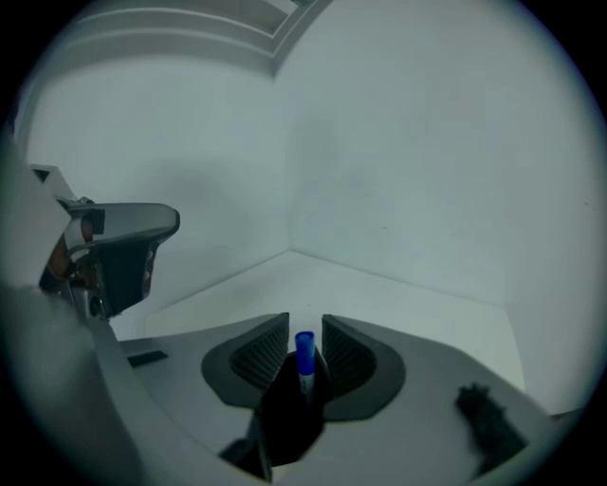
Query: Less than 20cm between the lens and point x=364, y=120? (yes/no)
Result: no
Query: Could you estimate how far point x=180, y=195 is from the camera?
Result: 33.5cm
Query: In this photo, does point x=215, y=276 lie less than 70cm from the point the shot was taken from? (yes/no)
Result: yes
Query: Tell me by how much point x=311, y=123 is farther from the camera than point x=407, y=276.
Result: 6.3cm
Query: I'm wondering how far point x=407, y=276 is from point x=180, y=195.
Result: 69.6cm
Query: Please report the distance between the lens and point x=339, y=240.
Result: 47.7cm
